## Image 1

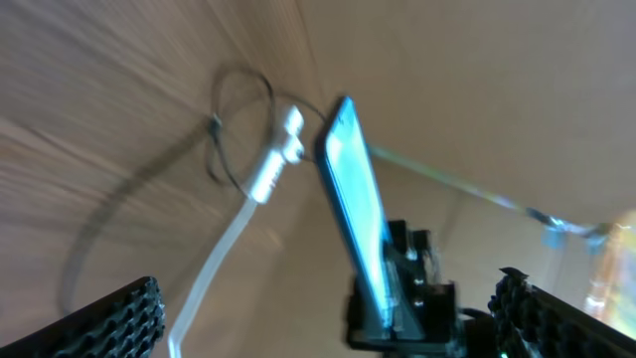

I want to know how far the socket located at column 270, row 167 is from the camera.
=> 65.6cm.
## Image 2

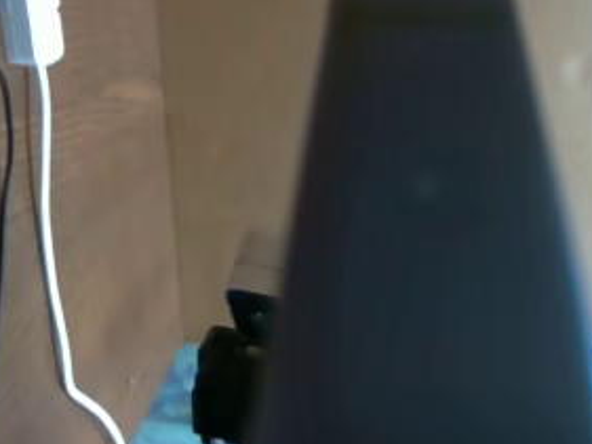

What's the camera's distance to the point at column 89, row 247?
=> 73.3cm.
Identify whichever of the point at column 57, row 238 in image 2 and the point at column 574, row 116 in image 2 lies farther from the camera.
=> The point at column 574, row 116 in image 2.
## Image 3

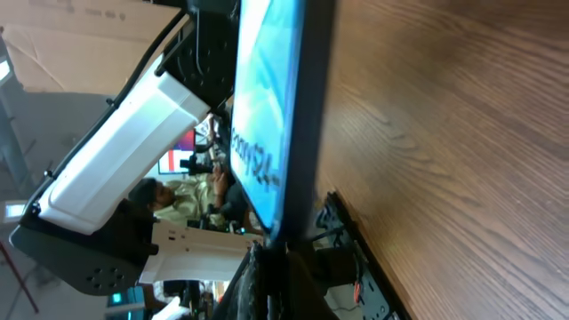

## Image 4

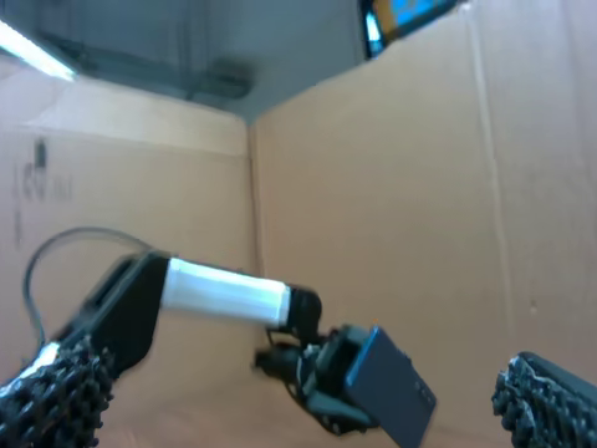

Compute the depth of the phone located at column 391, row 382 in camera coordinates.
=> 43.1cm.
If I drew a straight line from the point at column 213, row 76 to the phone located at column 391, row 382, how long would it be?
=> 285.5cm.
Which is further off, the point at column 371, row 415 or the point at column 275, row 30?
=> The point at column 275, row 30.
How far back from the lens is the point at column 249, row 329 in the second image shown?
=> 26.1cm.
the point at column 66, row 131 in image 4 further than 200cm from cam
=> Nope.
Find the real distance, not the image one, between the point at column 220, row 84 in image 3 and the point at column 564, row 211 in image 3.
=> 31.7cm.
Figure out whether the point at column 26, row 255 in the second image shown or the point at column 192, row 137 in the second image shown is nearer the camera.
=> The point at column 26, row 255 in the second image shown.
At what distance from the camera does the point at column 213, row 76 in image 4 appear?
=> 290.9cm.
